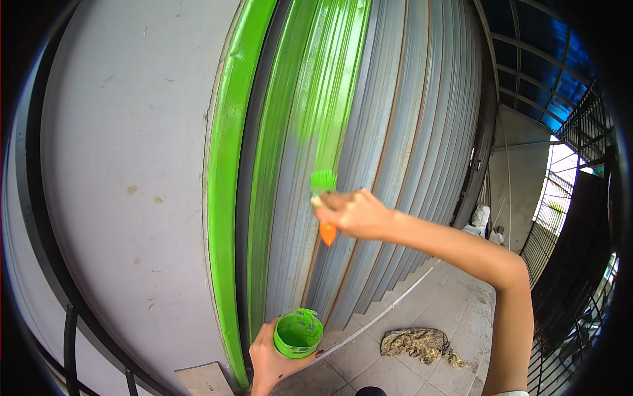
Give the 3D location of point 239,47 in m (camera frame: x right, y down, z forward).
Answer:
(-0.085, -0.179, 0.168)

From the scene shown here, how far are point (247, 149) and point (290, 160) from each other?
0.395 ft

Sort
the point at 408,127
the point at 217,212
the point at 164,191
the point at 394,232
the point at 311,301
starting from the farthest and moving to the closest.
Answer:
the point at 311,301, the point at 408,127, the point at 394,232, the point at 217,212, the point at 164,191

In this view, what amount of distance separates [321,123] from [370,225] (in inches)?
8.52

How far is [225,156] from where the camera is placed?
0.720 ft

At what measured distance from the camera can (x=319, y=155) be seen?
389mm

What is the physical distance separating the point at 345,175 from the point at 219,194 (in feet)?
1.124

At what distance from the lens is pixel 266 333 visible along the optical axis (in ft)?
0.934

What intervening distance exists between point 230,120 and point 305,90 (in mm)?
205

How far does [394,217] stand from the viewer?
27.6 centimetres

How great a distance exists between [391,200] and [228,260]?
526 mm

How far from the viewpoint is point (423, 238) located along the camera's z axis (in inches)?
9.81

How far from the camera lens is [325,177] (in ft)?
1.294

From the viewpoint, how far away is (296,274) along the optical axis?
489 mm

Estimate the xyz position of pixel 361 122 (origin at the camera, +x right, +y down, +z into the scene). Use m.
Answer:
(0.114, -0.200, 0.453)

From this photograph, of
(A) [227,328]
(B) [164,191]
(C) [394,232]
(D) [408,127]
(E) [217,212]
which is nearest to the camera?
(B) [164,191]

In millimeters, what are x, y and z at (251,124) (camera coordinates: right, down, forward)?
(-92, -119, 273)

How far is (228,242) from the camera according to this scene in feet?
0.877

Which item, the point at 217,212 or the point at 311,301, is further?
the point at 311,301

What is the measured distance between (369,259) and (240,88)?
67.3 centimetres

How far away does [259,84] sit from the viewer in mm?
253

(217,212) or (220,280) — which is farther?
(220,280)
